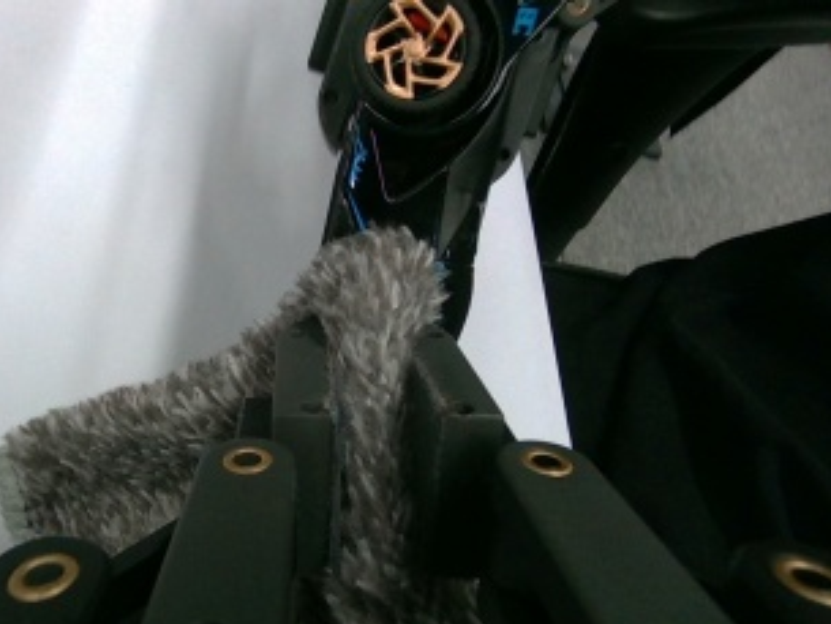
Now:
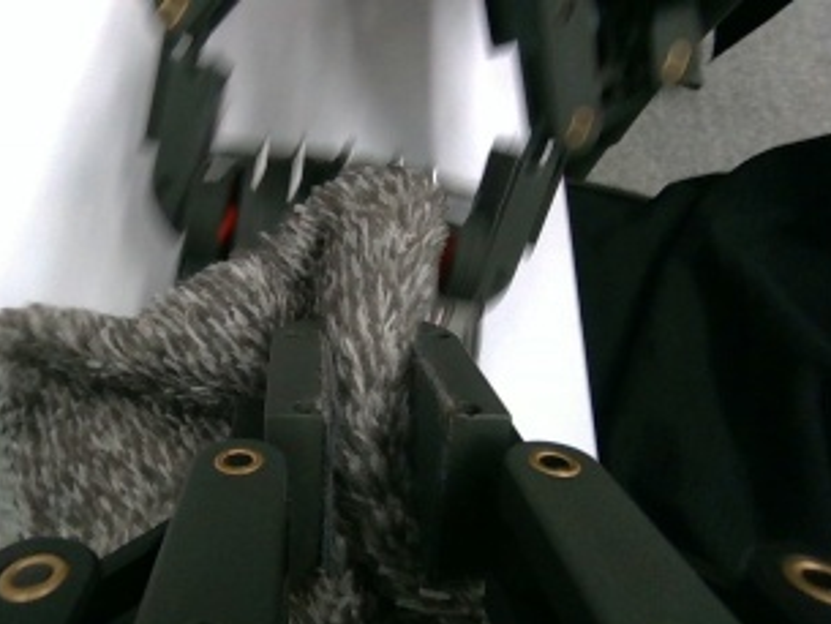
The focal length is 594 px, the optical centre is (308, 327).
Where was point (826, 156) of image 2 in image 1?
[768, 250]
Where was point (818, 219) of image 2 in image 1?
[765, 308]
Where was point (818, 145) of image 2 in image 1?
[760, 240]
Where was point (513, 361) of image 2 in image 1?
hidden
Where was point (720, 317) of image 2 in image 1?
[687, 400]
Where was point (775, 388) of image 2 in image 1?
[739, 466]
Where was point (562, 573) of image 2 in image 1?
on the gripper
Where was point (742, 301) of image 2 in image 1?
[705, 386]
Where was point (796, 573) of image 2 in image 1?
on the gripper
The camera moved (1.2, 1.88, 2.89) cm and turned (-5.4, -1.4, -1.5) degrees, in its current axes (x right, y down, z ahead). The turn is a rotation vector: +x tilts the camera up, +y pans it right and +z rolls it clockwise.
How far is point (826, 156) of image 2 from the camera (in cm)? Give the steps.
Same point in image 1: (768, 250)
Lens distortion: small
With the camera's turn undone = (768, 250) rotated by (5.4, 1.4, 1.5) degrees = (802, 203)
Shift in y = 203 - 156 = 47 px
Pixels from centre = 203 - 327 = -124 px
Depth = (focal length × move down - pixels from centre × move ahead) / shift = (594 × 1.88 - (-124) × 2.89) / 47 = (1116.72 - (-358.36)) / 47 = 1475.08 / 47 = 31.4 cm
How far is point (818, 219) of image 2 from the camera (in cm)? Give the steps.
Same point in image 1: (765, 308)
Lens distortion: small
With the camera's turn undone = (765, 308) rotated by (5.4, 1.4, 1.5) degrees = (793, 263)
Shift in y = 263 - 219 = 44 px
Pixels from centre = 263 - 327 = -64 px
Depth = (focal length × move down - pixels from centre × move ahead) / shift = (594 × 1.88 - (-64) × 2.89) / 44 = (1116.72 - (-184.96)) / 44 = 1301.68 / 44 = 29.6 cm
